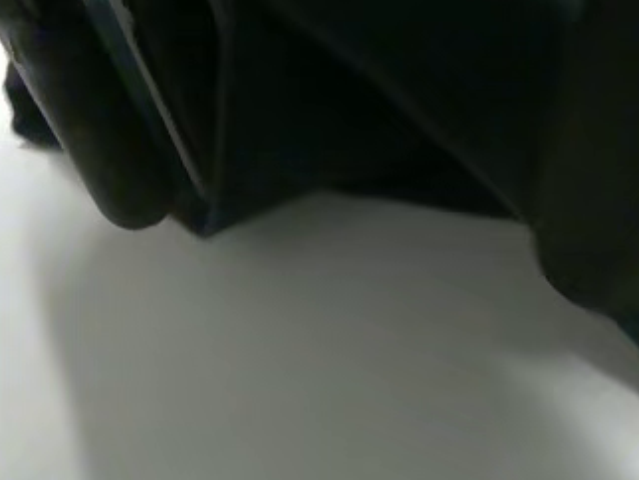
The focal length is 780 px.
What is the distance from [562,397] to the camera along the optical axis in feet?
0.38

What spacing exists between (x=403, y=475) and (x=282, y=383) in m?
0.03

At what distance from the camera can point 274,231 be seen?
15.9cm

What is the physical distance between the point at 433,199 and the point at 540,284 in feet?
0.10

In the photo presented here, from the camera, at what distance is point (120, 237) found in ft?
0.56

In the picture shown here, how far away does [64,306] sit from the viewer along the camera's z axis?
160 mm

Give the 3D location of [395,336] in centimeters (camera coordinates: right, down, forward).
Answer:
(1.3, 1.6, 13.1)

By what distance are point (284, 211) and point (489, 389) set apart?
62mm

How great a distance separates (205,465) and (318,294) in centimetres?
3.7

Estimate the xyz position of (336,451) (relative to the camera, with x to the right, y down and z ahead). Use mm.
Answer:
(3, 32, 118)

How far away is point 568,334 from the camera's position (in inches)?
4.80

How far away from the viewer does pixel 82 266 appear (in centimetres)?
16.7

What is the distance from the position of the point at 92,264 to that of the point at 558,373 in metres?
0.10

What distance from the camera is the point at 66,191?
19.1 cm

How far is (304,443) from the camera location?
0.396ft

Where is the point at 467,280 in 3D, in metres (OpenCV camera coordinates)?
(0.026, 0.007, 0.135)

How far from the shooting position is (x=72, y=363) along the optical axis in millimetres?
147
